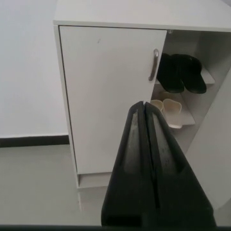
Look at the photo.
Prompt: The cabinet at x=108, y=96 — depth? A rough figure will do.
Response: Close to 63 centimeters.

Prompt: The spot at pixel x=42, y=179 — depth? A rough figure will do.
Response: Close to 107 centimeters.

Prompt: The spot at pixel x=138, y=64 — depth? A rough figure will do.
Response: Close to 56 centimeters.

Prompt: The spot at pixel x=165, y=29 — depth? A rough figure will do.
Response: Close to 50 centimeters.

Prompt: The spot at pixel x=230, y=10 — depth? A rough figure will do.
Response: Close to 63 centimeters.

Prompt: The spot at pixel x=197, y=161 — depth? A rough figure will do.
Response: Close to 90 centimeters.

